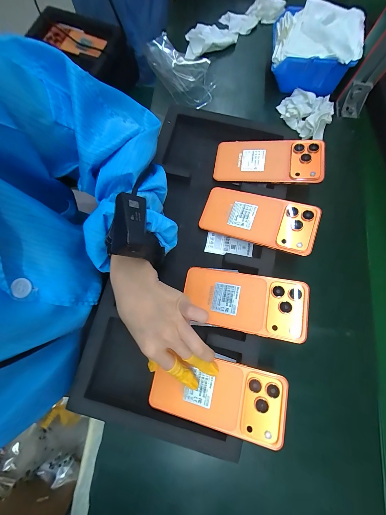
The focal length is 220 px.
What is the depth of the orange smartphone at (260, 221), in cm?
32.4
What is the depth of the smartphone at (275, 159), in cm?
34.6
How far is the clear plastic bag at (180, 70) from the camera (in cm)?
41.9
